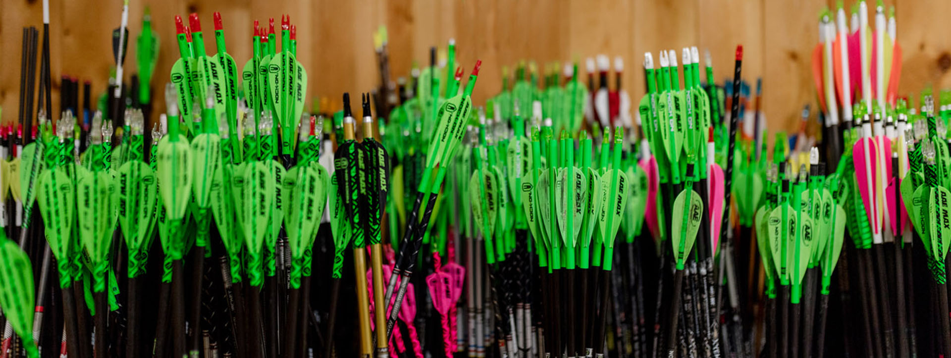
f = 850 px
Input: Which lies at the greater depth: pixel (671, 156) or the fluorescent green fletching at pixel (137, 209)? Reply in plain English.
Output: I'd go with pixel (671, 156).
Input: Taking pixel (695, 299) as the reference, how far behind it is pixel (708, 0) in depth? A rough figure will do. Reply in plain English.
Output: 187 mm more distance.
Input: From this vantage point, how far off is the neon pink feather at pixel (867, 180)? A rough figure will do. Reply in plain English.
Output: The neon pink feather at pixel (867, 180) sits about 595 mm away.
Input: Along the viewing direction, how far away is pixel (769, 234)? A rough figure will do. Reply in plain English.
Output: 576 mm.
Input: How much distance lies between the fluorescent green fletching at pixel (137, 209) and the neon pink feather at pixel (867, 180), point to point? A rough figure will do. Reply in plain English.
Output: 483 mm or so.
